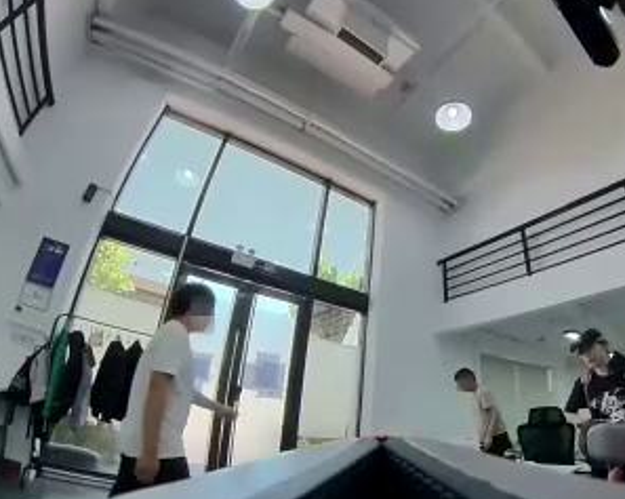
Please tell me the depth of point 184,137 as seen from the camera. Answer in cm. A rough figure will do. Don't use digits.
four hundred nineteen centimetres

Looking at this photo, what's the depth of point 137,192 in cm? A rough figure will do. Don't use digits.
three hundred sixty-three centimetres

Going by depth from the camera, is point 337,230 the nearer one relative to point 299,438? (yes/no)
no

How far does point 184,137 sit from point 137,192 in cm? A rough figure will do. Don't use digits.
one hundred three centimetres

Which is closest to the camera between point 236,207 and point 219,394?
point 219,394

